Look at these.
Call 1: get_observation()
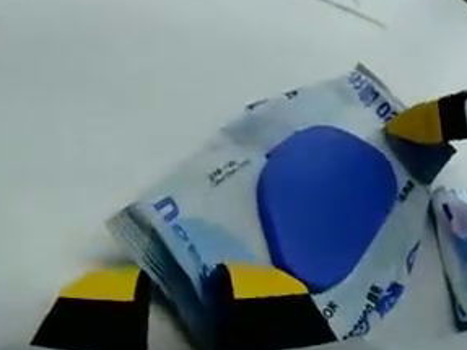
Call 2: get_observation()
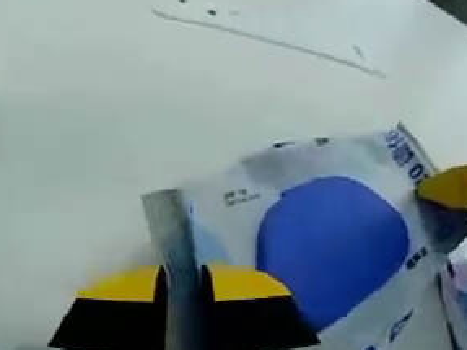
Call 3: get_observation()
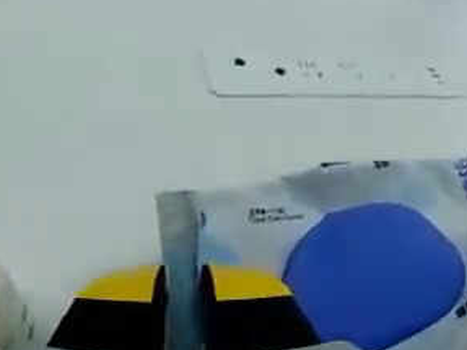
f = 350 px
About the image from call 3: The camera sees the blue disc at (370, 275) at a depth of 5.7 inches.
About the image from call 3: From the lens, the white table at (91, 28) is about 10.2 inches away.
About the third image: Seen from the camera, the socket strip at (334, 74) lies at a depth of 11.2 inches.
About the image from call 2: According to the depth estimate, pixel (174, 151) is 8.4 inches from the camera.
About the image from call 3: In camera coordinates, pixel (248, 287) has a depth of 3.9 inches.
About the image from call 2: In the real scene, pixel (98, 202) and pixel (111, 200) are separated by 0.3 inches, point to point.
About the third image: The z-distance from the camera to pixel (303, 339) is 3.0 inches.
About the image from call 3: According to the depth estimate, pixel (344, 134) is 9.5 inches from the camera.
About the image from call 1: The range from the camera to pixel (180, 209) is 5.6 inches.
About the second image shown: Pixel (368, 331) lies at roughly 6.5 inches from the camera.
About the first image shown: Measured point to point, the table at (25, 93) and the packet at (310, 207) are 6.0 inches apart.
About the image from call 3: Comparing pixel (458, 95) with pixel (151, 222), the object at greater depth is pixel (458, 95).
